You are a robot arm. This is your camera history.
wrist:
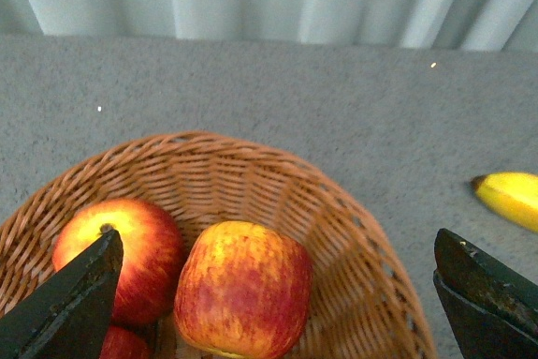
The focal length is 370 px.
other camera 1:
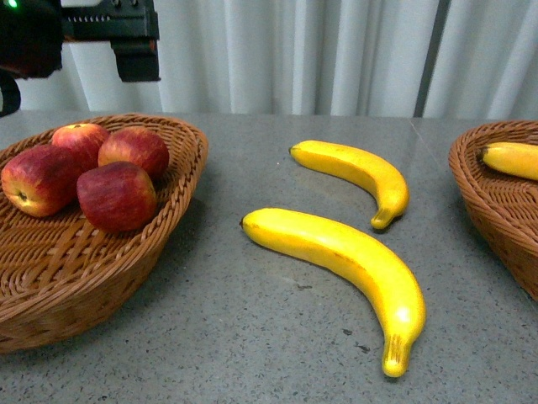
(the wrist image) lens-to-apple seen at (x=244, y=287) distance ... 17.5 cm
